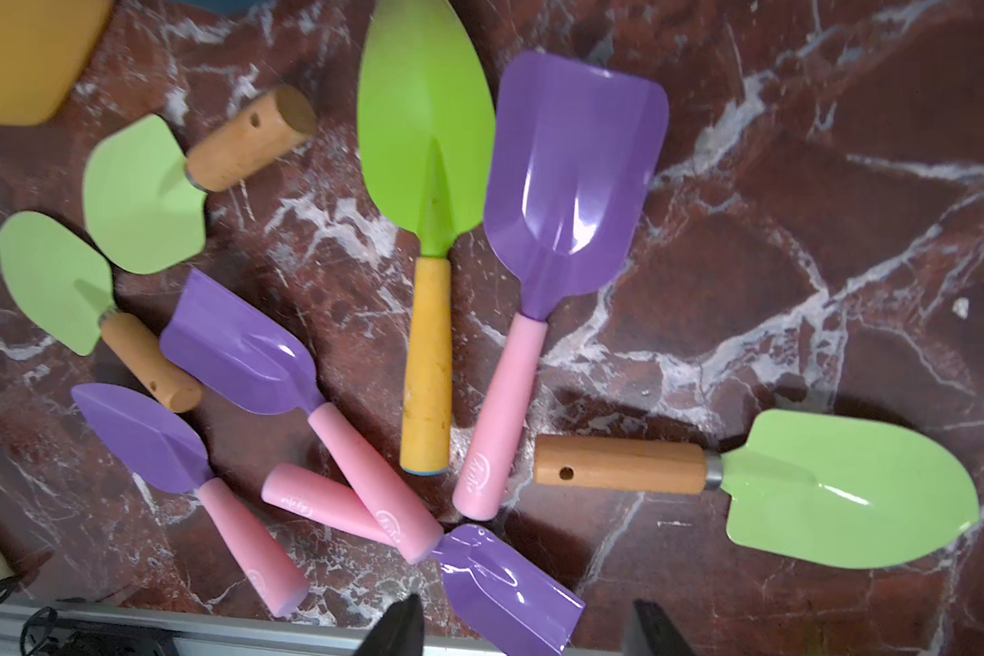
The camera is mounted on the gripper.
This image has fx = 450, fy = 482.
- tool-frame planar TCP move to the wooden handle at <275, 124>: left by 11.2 cm, then up by 8.7 cm
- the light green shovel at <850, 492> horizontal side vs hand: right
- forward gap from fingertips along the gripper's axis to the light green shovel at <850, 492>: 9.9 cm
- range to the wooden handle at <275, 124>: 20.2 cm
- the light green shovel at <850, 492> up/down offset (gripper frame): down by 5.4 cm
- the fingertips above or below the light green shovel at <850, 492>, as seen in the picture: below
